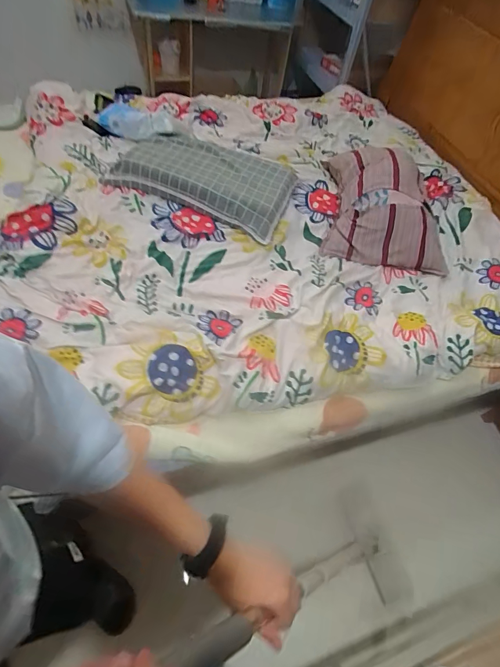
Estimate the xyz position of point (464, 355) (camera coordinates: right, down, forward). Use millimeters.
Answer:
(654, 66, 1108)

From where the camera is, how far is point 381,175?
4.312 feet

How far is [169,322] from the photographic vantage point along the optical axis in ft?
3.346

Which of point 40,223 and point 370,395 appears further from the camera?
point 40,223

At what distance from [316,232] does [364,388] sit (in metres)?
0.655

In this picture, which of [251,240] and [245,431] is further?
[251,240]

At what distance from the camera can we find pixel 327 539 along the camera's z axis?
3.589 feet

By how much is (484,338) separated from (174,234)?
105.9 centimetres

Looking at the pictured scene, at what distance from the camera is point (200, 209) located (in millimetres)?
1357

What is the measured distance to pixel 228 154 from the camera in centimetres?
145.0

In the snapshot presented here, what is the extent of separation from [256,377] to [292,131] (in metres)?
1.435

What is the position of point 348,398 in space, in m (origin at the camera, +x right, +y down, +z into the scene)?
(0.278, 0.182, 1.024)

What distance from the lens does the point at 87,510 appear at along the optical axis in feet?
2.887

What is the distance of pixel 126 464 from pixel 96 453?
39mm

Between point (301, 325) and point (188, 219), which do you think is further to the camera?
point (188, 219)

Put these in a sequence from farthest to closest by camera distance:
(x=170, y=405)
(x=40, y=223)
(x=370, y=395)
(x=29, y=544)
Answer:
(x=40, y=223)
(x=370, y=395)
(x=170, y=405)
(x=29, y=544)

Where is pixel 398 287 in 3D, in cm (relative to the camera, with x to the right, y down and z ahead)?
(51.0, -15.6, 124.7)

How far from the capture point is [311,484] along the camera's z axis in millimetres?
1227

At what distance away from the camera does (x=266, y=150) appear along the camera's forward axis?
5.673 feet

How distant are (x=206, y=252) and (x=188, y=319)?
30.2 centimetres

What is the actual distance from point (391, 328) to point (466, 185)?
99.7cm

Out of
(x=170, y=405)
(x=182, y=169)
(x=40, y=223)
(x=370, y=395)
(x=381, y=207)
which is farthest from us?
(x=182, y=169)

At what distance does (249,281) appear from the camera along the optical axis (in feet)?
3.864
